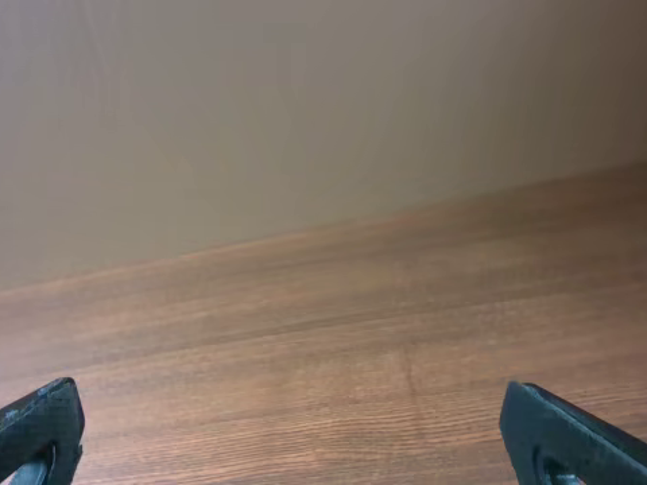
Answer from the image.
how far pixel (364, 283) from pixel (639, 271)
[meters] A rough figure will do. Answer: About 0.25 m
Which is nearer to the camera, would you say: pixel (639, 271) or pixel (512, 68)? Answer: Pixel (639, 271)
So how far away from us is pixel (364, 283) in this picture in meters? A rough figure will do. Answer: About 0.47 m
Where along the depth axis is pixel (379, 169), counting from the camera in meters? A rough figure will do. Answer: About 0.59 m
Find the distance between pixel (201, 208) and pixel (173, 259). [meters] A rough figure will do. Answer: About 0.09 m
